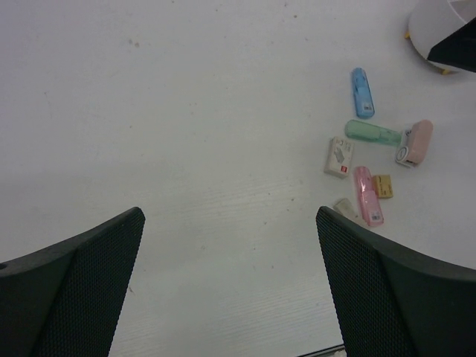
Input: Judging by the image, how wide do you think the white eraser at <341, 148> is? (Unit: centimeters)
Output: About 3.2 centimeters
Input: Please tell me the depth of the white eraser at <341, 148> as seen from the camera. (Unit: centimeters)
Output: About 40.6 centimeters
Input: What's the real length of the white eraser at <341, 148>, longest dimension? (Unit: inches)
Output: About 2.1 inches
